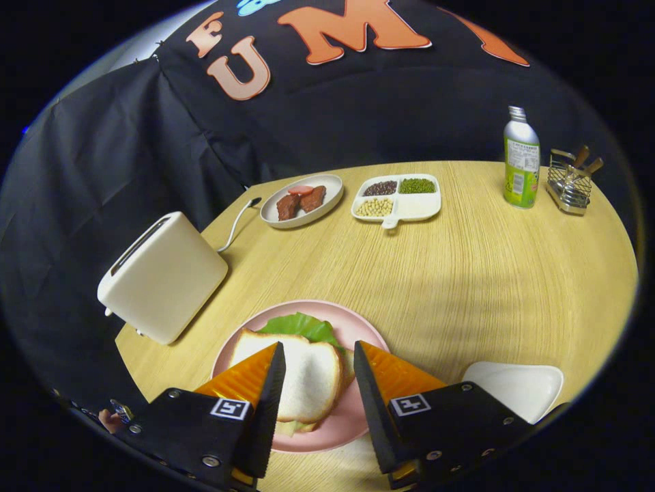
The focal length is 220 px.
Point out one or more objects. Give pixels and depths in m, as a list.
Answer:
- round wooden table (489, 273): 0.219 m

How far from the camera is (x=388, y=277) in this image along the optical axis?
28.1 cm

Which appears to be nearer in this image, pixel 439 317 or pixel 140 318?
pixel 439 317

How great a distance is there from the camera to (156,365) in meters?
0.264

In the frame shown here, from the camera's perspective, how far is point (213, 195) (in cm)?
104.0

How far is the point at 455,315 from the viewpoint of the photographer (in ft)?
0.662

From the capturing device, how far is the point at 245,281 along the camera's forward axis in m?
0.376

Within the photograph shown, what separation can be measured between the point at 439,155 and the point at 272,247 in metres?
0.552

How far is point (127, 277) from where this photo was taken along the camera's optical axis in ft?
0.732

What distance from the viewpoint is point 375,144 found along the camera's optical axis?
25.10 inches

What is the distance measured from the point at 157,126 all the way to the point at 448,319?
1.384 meters

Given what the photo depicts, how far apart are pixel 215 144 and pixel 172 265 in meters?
0.981

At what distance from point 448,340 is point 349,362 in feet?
0.340

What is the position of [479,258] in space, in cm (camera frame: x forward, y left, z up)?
(24.1, -19.8, -1.6)

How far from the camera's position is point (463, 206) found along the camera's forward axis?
328mm

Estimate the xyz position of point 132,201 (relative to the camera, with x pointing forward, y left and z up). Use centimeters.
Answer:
(70.1, 87.5, 24.4)

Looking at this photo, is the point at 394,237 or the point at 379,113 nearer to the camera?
the point at 394,237

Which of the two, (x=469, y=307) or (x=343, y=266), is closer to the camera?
(x=469, y=307)
